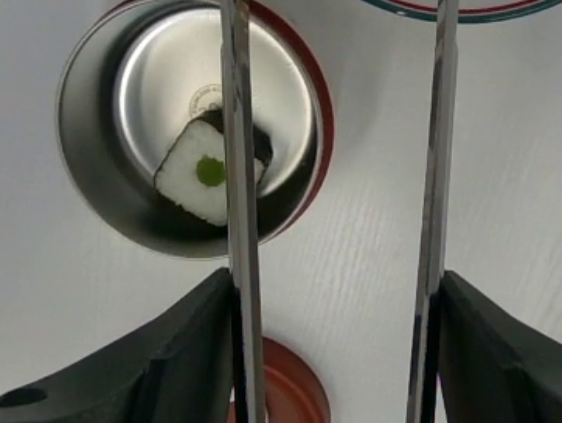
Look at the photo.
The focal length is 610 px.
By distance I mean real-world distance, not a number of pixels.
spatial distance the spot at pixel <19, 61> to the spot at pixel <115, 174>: 7.8cm
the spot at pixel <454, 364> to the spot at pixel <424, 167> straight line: 18.9cm
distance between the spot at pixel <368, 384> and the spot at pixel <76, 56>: 22.6cm
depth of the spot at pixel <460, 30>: 27.3cm
